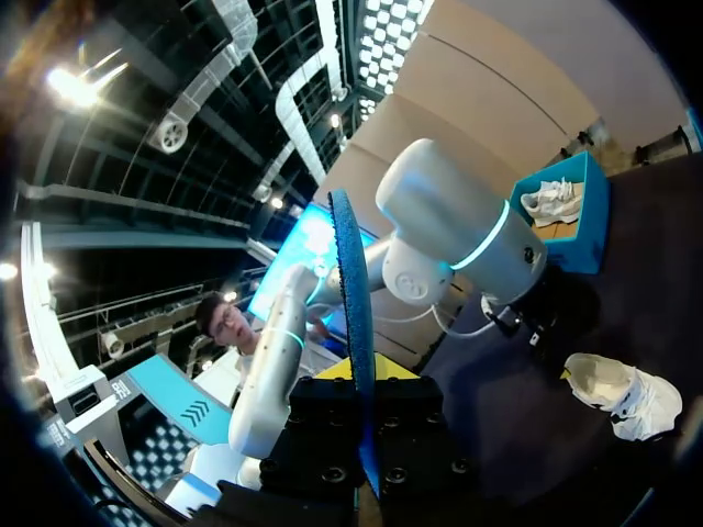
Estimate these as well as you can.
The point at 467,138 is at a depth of 6.3 ft.
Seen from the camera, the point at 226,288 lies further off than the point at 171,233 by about 8.1 ft.
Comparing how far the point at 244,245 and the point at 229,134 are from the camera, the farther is the point at 244,245.
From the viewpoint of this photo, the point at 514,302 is 0.7 ft away.
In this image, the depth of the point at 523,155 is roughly 5.9 ft.
